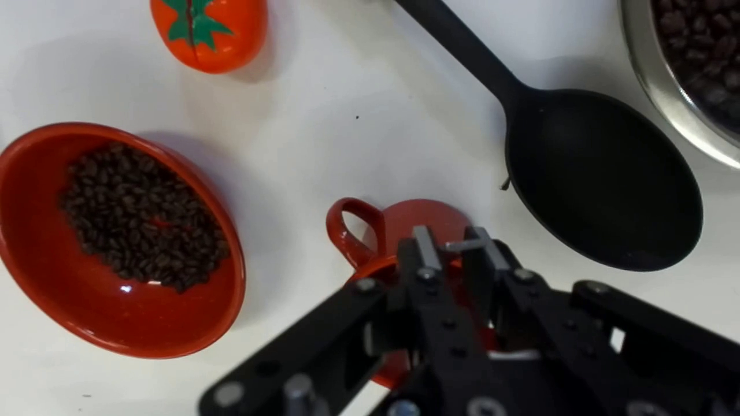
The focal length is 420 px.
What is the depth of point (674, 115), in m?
0.18
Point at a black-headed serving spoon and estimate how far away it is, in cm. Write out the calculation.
Position in the image: (601, 173)
Edges: (416, 21), (690, 252)
Size in pixels = sqrt((690 - 416)^2 + (252 - 21)^2) = 358 px
True size: about 17.8 cm
Distance from the camera = focal length * true size / size in pixels = 420 * 17.8 / 358 = 20.9 cm
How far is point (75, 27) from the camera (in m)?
0.25
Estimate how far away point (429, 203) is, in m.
0.27
